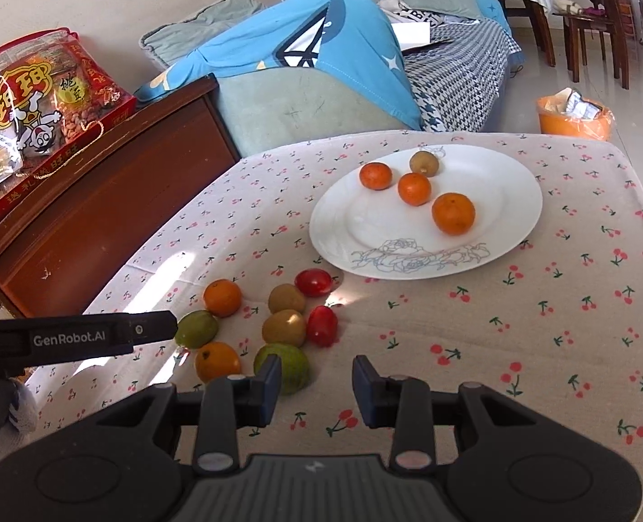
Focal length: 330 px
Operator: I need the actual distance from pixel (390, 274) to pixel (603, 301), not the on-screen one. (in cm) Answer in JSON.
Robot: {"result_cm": 14.7}
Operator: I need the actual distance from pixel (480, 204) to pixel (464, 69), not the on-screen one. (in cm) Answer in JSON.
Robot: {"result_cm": 64.0}
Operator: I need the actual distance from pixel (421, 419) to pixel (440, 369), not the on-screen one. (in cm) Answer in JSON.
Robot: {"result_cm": 11.1}
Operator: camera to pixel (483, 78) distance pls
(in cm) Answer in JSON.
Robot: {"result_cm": 81.1}
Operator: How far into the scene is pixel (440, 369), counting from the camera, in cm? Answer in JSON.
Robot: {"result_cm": 17.0}
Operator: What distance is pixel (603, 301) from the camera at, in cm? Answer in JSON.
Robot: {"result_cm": 15.4}
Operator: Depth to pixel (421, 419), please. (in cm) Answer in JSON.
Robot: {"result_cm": 6.9}
